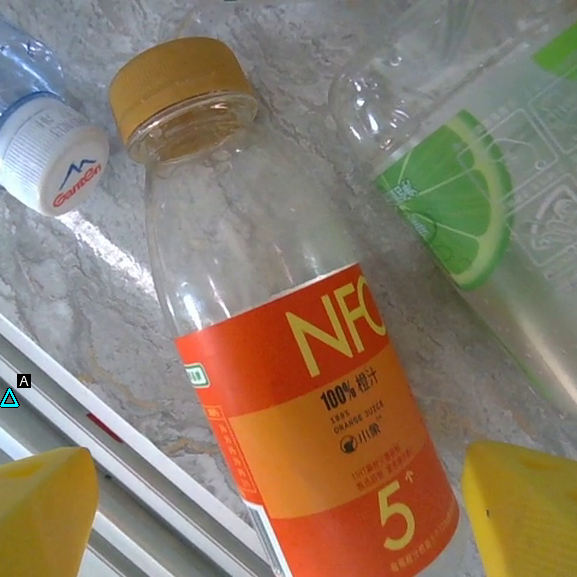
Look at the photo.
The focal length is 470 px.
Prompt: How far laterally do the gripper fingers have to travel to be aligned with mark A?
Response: 11.3 cm to the left

